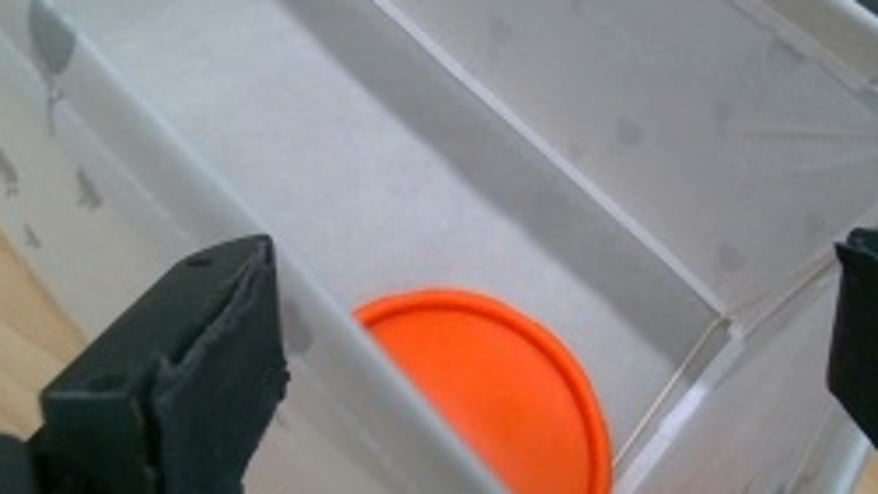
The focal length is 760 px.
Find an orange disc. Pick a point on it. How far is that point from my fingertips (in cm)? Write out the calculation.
Where the fingertips would meet: at (555, 264), depth ≈ 11.2 cm
Orange disc: at (494, 369), depth ≈ 37.1 cm
Ahead = object depth − fingertip depth = 37.1 − 11.2 = 25.9 cm
Right of the fingertips ≈ -0.9 cm
Down from the fingertips ≈ 6.6 cm
Straight-line distance = √(ahead² + right² + down²) = √(25.9² + (-0.9)² + 6.6²) = 26.7 cm
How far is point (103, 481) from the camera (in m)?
0.06
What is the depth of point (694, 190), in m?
0.43
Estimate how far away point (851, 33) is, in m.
0.33
